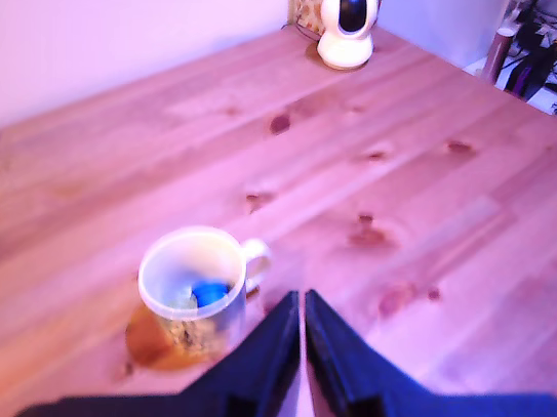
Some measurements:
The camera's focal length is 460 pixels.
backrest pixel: No backrest visible
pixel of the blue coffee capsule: (209, 292)
